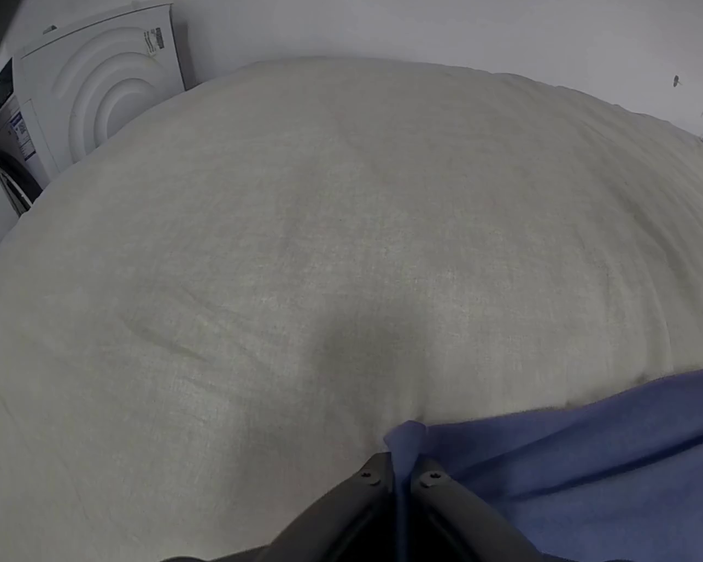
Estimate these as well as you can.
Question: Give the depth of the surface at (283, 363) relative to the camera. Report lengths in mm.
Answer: It's roughly 119 mm from the lens.

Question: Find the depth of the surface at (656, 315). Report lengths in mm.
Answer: Depth: 112 mm.

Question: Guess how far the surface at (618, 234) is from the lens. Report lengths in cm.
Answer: Its depth is about 15.8 cm.

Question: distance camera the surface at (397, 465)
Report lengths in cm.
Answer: The depth is 8.7 cm.

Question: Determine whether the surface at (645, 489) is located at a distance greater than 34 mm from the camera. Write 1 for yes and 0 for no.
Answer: 1

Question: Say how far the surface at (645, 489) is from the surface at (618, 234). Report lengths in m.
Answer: Around 0.167 m.

